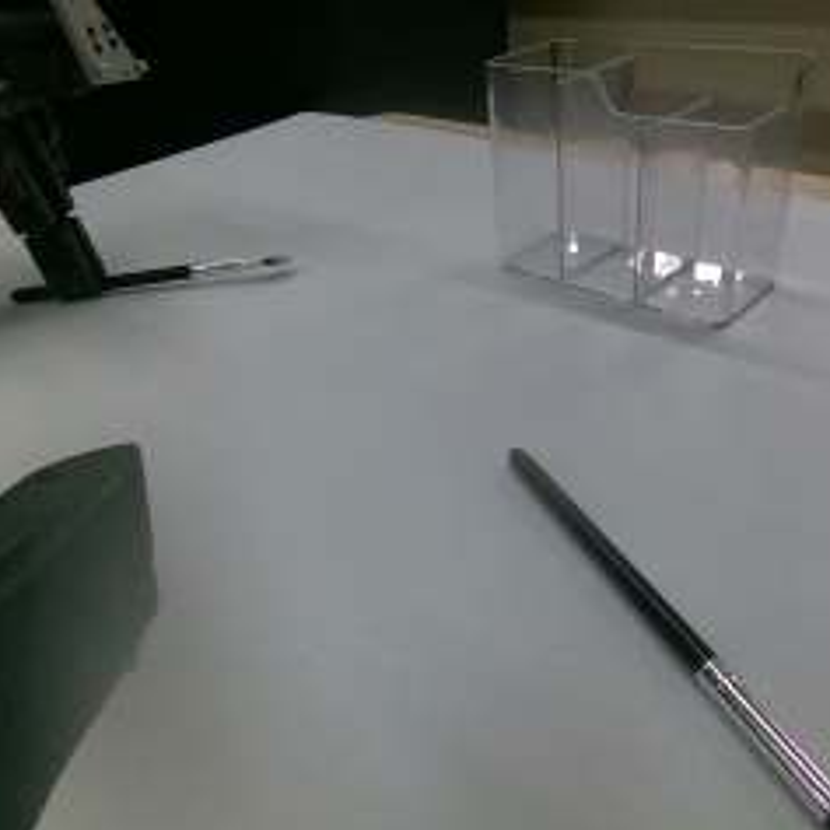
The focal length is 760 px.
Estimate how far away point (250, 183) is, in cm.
55.8
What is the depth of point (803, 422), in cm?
26.7
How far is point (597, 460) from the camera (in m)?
0.261
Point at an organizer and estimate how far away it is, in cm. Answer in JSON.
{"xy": [646, 131], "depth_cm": 30.1}
